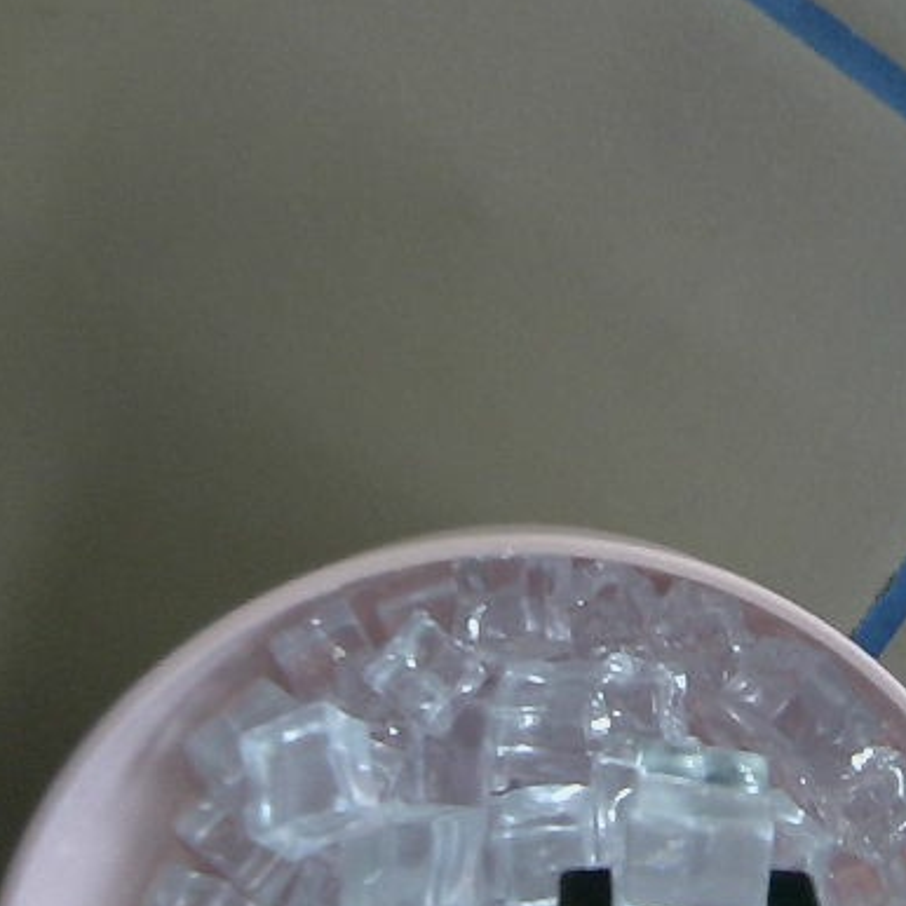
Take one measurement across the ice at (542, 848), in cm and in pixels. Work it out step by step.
True span ≈ 2.3 cm
Endpoints: (489, 848), (595, 848)
Span in the image = 595 - 489 = 106 px
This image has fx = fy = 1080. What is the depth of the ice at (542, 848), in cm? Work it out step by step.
Distance = focal length · true span / span in the image = 1080 · 2.3 / 106 = 23.4 cm
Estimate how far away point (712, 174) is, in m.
0.289
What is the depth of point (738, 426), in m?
0.296
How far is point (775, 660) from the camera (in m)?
0.234
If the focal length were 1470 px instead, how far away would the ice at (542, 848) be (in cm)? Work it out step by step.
Distance = focal length · true span / span in the image = 1470 · 2.3 / 106 = 31.9 cm
